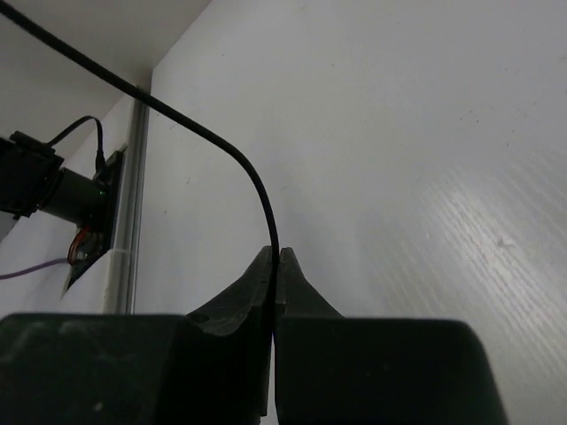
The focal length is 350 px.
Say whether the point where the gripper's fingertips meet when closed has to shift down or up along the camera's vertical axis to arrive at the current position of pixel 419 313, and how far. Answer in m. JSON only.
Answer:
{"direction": "down", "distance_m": 0.027}

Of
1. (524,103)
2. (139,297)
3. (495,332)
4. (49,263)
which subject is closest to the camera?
(495,332)

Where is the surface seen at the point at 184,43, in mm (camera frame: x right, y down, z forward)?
(-179, -280, 580)

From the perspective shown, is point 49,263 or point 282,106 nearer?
point 282,106

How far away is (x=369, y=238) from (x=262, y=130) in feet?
0.523

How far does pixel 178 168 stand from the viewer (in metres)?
0.384

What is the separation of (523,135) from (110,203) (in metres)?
0.452

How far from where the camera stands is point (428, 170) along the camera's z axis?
18.2 centimetres

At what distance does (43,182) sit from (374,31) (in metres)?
0.386

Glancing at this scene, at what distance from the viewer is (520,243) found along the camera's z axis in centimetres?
14.1

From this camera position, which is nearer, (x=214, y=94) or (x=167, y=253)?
(x=167, y=253)

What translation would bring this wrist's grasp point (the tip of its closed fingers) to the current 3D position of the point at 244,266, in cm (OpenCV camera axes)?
(-2.7, 2.0, 9.4)

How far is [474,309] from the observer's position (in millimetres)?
141

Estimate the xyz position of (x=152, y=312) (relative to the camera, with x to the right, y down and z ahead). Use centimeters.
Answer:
(-11.8, 8.7, 29.5)

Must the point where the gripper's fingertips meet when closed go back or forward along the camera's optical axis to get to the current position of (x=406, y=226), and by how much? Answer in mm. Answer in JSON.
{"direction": "forward", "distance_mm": 28}

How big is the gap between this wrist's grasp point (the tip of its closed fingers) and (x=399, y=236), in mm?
67

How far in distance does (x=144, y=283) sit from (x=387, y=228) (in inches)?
9.48

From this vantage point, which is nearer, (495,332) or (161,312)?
(495,332)

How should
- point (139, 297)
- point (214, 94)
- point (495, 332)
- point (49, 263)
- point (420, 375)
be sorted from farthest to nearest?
point (49, 263) → point (214, 94) → point (139, 297) → point (495, 332) → point (420, 375)

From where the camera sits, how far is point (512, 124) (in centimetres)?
16.4

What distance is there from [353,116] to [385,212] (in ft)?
0.268

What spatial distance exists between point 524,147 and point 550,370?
0.093 m

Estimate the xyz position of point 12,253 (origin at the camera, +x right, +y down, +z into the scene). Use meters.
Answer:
(-0.608, 0.095, 0.750)

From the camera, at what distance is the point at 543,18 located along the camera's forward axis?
17.7 cm

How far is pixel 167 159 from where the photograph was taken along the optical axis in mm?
413

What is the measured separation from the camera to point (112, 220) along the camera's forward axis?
435 millimetres

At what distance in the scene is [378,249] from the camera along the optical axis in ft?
0.595
